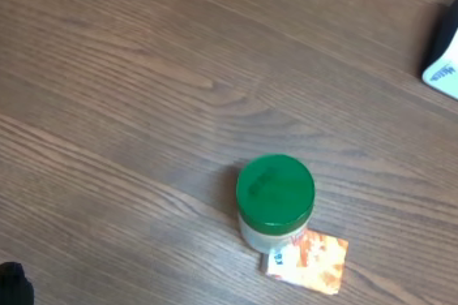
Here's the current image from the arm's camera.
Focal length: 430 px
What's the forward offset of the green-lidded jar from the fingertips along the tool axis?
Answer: 9.1 in
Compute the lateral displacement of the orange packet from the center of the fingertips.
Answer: Right 2.6 in
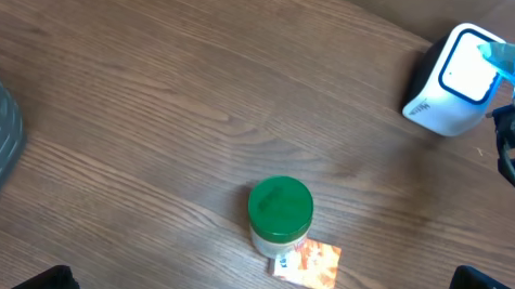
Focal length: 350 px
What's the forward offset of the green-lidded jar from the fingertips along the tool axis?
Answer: 9.1 in
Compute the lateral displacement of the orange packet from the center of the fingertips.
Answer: Right 2.6 in
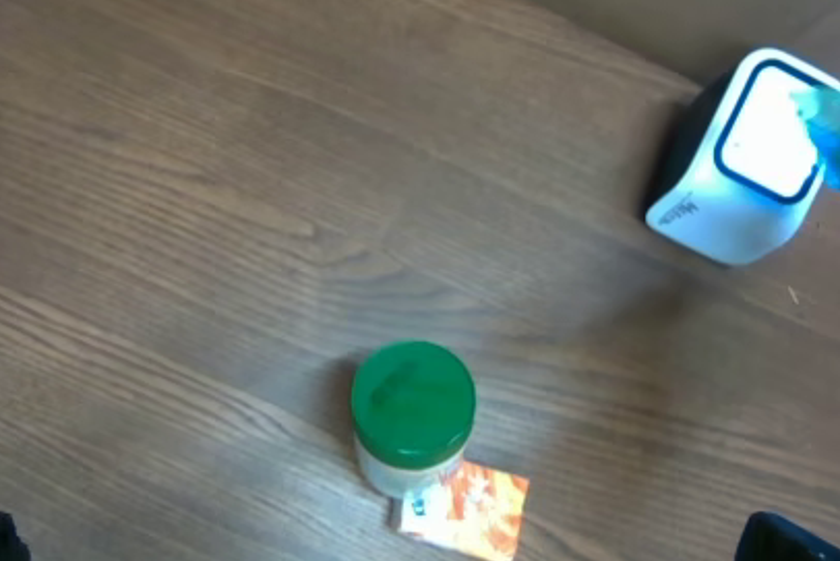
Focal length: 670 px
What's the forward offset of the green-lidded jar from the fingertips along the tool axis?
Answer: 9.1 in
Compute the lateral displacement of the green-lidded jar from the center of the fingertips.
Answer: Right 1.4 in
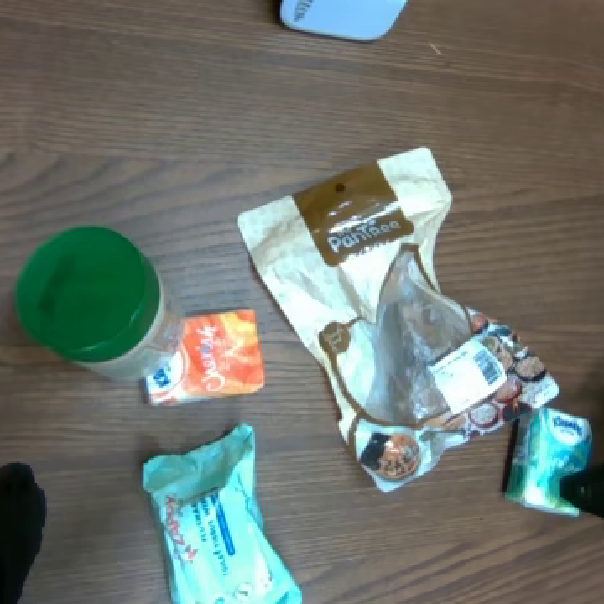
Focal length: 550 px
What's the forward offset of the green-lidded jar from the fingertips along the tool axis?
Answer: 6.6 in
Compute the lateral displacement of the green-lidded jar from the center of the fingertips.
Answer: Left 4.1 in
